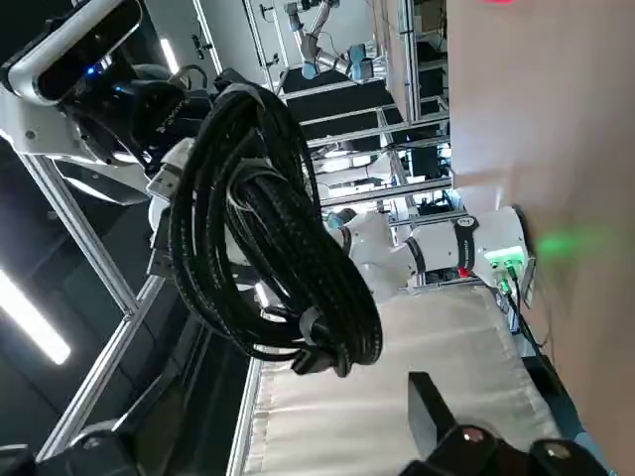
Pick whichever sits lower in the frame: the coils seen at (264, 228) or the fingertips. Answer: The fingertips are lower in the frame.
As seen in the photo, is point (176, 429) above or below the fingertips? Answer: Point (176, 429) appears below the fingertips in the photo.
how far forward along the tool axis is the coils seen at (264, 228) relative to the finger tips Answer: Approximately 3.1 cm.
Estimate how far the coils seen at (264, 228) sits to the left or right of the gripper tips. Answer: 1.7 cm to the left to line up with the coils seen at (264, 228).
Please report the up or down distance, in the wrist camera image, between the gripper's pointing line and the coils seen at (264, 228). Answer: Should be 5.7 cm up.
